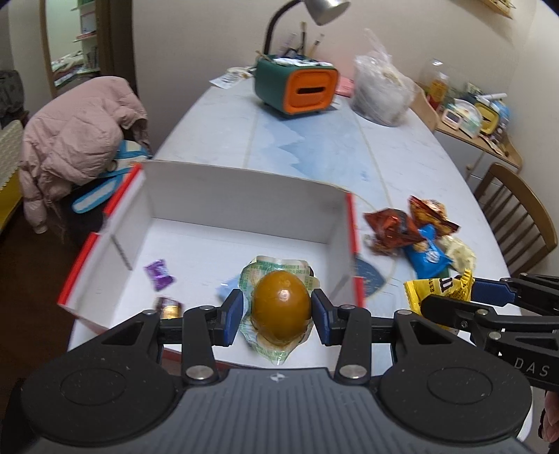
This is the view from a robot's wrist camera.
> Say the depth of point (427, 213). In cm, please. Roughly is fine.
39 cm
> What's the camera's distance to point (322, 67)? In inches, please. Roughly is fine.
22 in
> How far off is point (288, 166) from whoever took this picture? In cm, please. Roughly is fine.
50 cm
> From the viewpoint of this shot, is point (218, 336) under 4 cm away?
No
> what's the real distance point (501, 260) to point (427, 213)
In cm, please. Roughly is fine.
27 cm
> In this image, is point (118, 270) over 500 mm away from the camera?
No
